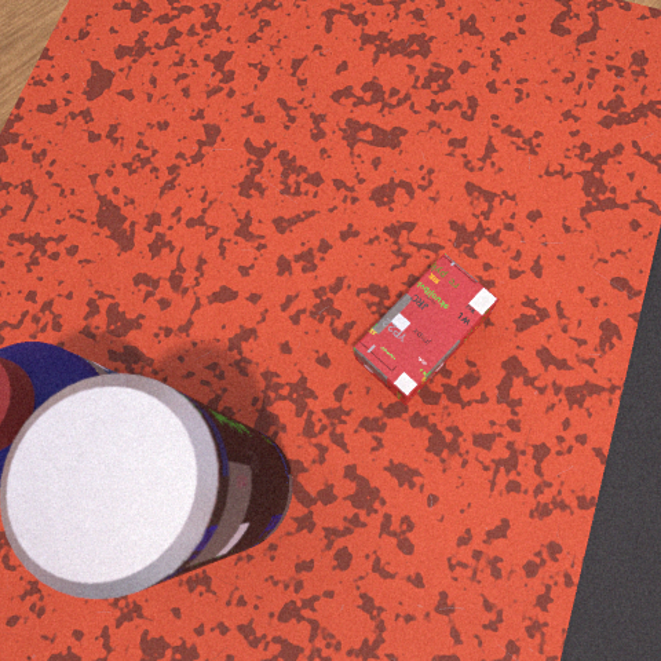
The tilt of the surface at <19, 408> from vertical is 0°.
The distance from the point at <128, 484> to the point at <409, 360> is 14.0 centimetres.
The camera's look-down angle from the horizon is 75°.
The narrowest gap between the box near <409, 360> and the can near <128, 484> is 5.1 centimetres.
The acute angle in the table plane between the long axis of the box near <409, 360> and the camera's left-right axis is 46°.
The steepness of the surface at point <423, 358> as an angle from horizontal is 0°.
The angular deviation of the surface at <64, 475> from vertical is 90°.
